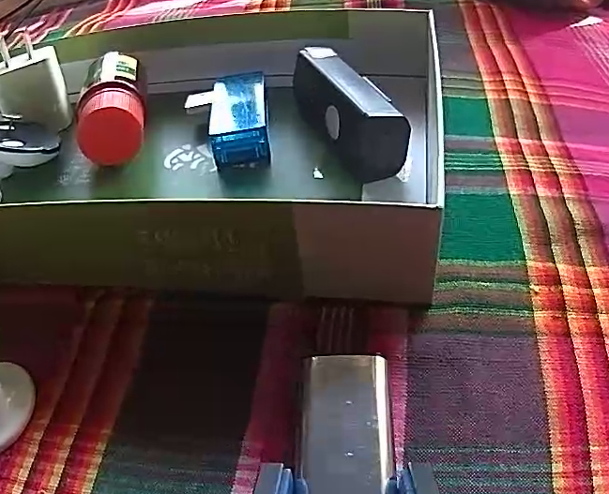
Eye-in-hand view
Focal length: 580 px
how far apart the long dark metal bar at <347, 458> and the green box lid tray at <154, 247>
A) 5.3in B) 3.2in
B

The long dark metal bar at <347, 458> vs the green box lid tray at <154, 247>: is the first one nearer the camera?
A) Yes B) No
A

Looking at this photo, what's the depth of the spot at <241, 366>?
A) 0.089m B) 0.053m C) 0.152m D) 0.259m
C

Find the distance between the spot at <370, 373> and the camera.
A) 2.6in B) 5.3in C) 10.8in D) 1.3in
B

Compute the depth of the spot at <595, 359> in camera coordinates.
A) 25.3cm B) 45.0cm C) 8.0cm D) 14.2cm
D

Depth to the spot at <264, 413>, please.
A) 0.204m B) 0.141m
B

